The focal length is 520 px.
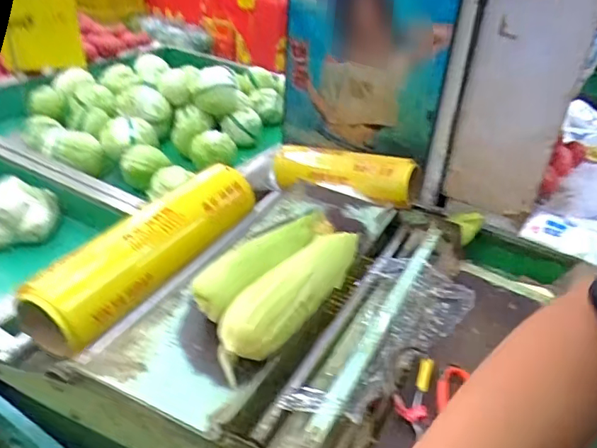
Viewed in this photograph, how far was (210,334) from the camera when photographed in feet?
1.91

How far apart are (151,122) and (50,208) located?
0.42m

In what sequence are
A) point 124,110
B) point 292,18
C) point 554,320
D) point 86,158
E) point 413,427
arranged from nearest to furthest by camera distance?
1. point 554,320
2. point 413,427
3. point 292,18
4. point 86,158
5. point 124,110

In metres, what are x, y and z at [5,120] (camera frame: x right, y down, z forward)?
(-0.718, -0.253, 1.317)

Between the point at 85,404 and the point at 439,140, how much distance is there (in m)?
0.84

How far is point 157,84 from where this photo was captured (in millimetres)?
1544

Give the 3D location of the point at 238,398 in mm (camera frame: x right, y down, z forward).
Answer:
(-59, 171, 511)

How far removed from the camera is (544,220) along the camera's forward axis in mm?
1090

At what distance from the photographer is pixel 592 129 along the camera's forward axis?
144.4 cm

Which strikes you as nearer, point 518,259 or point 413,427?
point 413,427

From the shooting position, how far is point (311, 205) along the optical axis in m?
0.81

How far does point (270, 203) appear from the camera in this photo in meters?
0.81

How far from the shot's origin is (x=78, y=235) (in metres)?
1.14

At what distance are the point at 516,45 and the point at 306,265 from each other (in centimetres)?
69.5

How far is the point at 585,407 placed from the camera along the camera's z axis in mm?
291

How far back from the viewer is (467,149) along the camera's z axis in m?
1.04

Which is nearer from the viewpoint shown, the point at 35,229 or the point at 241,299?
the point at 241,299

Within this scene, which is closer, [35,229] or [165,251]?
[165,251]

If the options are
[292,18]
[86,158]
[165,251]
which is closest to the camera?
[165,251]

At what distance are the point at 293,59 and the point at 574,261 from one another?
0.74m

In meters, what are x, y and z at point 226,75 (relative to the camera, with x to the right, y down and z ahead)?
(-0.212, -0.443, 1.557)

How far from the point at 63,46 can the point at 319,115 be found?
0.78m

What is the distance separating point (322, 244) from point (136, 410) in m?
0.29
